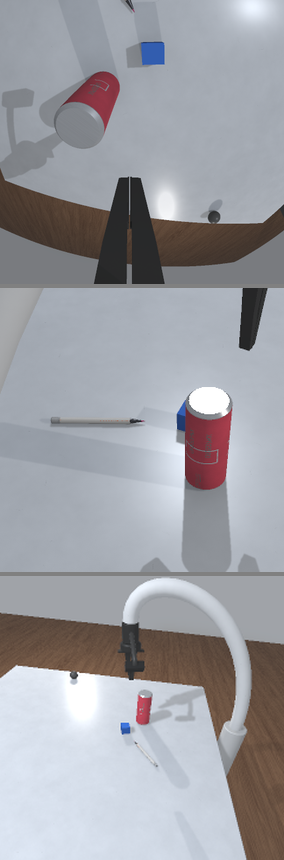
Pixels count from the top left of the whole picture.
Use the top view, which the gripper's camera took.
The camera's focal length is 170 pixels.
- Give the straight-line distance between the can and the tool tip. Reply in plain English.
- Straight-line range from the fingertips to the can: 2.8 inches.
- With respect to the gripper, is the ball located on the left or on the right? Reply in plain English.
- With respect to the fingers, the ball is located on the right.
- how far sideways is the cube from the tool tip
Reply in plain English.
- For the fingers to line up with the cube, the hand should shift 1.2 inches to the right.
